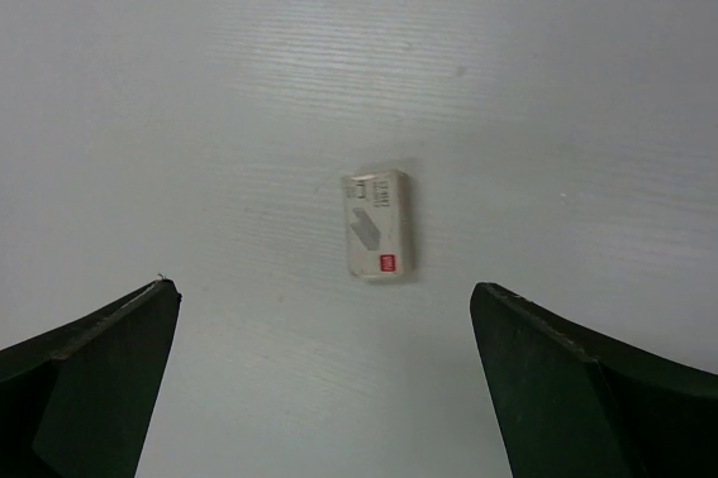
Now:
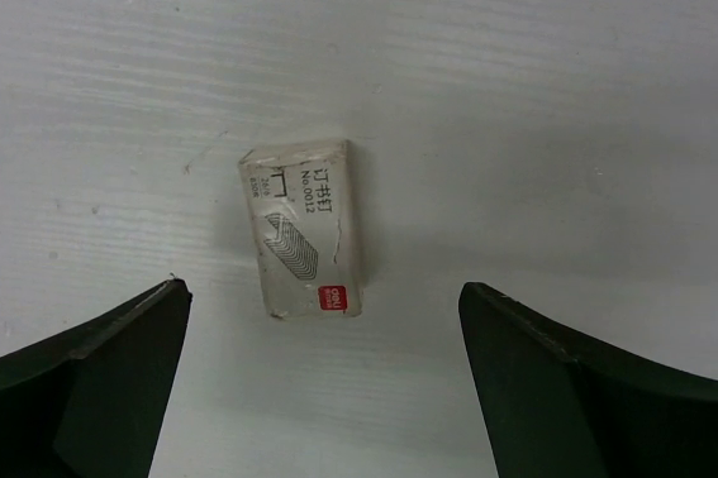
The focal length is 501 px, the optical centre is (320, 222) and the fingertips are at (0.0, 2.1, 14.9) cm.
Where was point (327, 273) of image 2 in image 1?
[385, 246]
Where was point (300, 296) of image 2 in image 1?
[368, 261]
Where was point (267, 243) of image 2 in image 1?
[352, 226]
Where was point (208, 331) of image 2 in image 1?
[315, 285]
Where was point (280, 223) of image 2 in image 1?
[360, 213]
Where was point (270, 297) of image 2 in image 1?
[351, 261]
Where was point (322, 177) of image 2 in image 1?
[384, 186]
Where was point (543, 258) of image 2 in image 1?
[538, 261]
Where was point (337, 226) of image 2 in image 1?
[391, 216]
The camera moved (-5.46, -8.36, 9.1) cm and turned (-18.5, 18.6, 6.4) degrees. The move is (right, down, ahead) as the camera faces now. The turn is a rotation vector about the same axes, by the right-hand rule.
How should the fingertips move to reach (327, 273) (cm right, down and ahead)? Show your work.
Same point in image 1: (385, 246)
Lens distortion: small
Corrected for the turn = (385, 246) rotated by (18.5, -18.6, -6.4) degrees = (212, 80)
Shift in y = 80 - 273 = -193 px
Pixels from centre = 80 - 222 = -142 px
Depth = (focal length * move down - pixels from centre * move ahead) / shift = (501 * (-8.36) - (-142) * 9.1) / (-193) = (-4188.36 - (-1292.2)) / (-193) = -2896.16 / (-193) = 15.0 cm
Right of the camera = (x - centre x) * depth / focal length = (327 - 320) * 15.0 / 501 = 0.2 cm
Down from the camera = (y - centre y) * depth / focal length = (273 - 222) * 15.0 / 501 = 1.5 cm
From the fingertips = (right, down, depth) - fingertips = (0.2, 1.5, 15.0) - (0.0, 2.1, 14.9) = (0.2, -0.6, 0.1) cm
Would closing now pinch that exact spot? yes
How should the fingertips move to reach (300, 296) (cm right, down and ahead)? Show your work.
Same point in image 1: (368, 261)
Lens distortion: small
Corrected for the turn = (368, 261) rotated by (18.5, -18.6, -6.4) degrees = (196, 98)
Shift in y = 98 - 296 = -198 px
Pixels from centre = 98 - 222 = -124 px
Depth = (focal length * move down - pixels from centre * move ahead) / shift = (501 * (-8.36) - (-124) * 9.1) / (-198) = (-4188.36 - (-1128.4)) / (-198) = -3059.96 / (-198) = 15.5 cm
Right of the camera = (x - centre x) * depth / focal length = (300 - 320) * 15.5 / 501 = -0.6 cm
Down from the camera = (y - centre y) * depth / focal length = (296 - 222) * 15.5 / 501 = 2.3 cm
From the fingertips = (right, down, depth) - fingertips = (-0.6, 2.3, 15.5) - (0.0, 2.1, 14.9) = (-0.6, 0.2, 0.6) cm
Would closing now pinch that exact spot? yes
